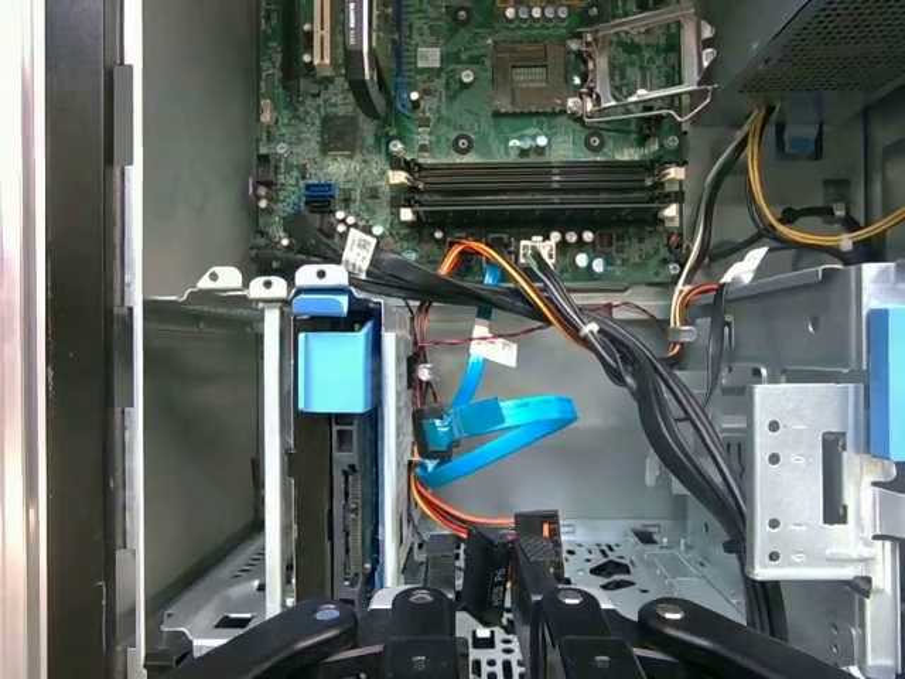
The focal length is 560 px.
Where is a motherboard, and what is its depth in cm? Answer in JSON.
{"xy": [422, 126], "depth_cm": 32.2}
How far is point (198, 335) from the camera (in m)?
0.26
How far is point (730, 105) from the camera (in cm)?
29.9
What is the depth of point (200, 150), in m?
0.25
